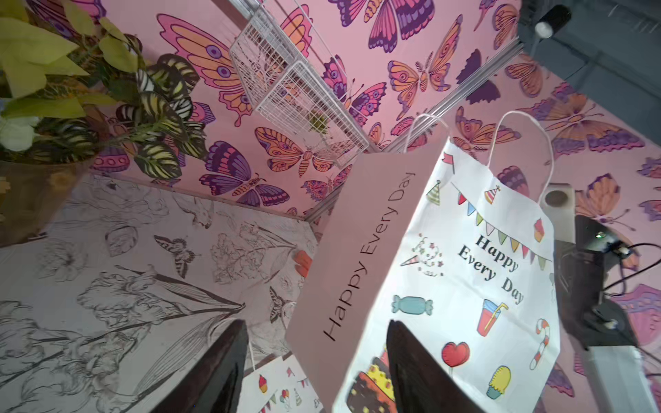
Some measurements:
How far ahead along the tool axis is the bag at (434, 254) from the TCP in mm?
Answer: 86
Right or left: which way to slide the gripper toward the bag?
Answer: right
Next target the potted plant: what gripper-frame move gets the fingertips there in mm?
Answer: left by 265, up by 87, forward by 206
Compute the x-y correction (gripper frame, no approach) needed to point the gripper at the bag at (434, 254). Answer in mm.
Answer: right by 92, down by 31
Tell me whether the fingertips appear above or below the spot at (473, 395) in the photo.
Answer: above
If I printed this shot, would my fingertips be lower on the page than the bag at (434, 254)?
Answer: yes
